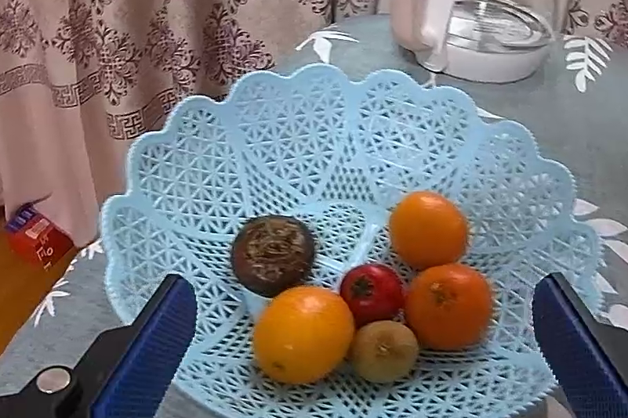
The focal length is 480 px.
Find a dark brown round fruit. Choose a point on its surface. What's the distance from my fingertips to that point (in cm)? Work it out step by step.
Where the fingertips would meet: at (359, 277), depth ≈ 13.1 cm
Dark brown round fruit: at (271, 252), depth ≈ 21.0 cm
Ahead = object depth − fingertip depth = 21.0 − 13.1 = 7.9 cm
Right of the fingertips ≈ -4.0 cm
Down from the fingertips ≈ 1.0 cm
Total distance = √(ahead² + right² + down²) = √(7.9² + (-4.0)² + 1.0²) = 8.9 cm
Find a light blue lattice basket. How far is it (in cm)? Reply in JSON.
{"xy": [315, 145], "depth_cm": 28.2}
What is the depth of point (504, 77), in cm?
43.3
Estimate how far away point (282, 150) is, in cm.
27.4
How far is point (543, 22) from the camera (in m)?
0.464
